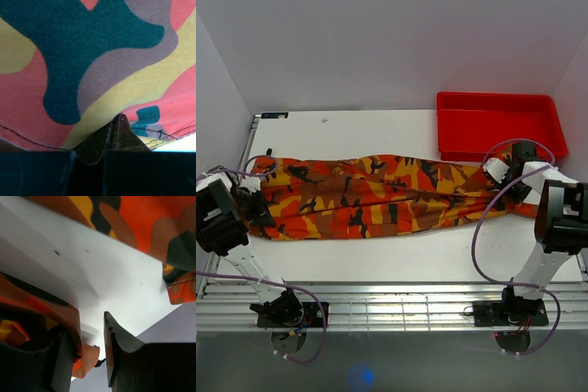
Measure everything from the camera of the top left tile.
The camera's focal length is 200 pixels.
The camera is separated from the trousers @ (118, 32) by 94 millimeters.
